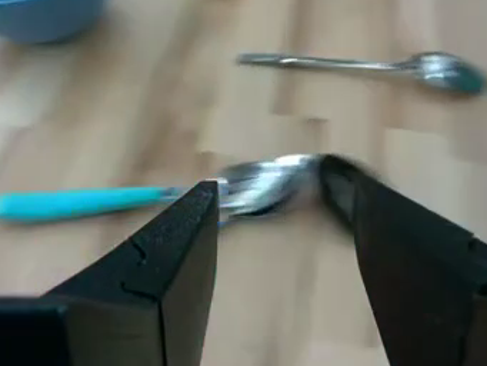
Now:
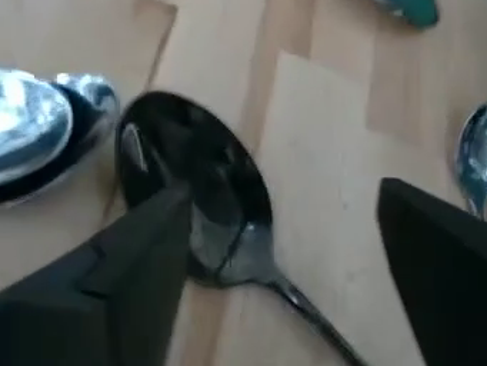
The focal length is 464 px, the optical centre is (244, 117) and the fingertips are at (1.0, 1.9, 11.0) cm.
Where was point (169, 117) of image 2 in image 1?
[335, 173]
